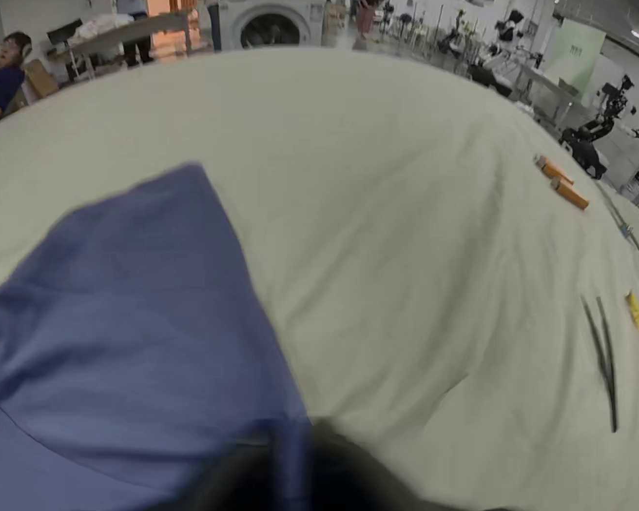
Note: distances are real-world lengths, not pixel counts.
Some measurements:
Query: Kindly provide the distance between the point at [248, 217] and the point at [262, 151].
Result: ~8.5 centimetres
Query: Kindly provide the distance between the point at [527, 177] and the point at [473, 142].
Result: ~8.2 centimetres
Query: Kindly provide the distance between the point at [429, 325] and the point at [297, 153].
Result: ~17.3 centimetres
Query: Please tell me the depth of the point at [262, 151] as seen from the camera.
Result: ~22.9 centimetres
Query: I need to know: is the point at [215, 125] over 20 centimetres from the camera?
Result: yes
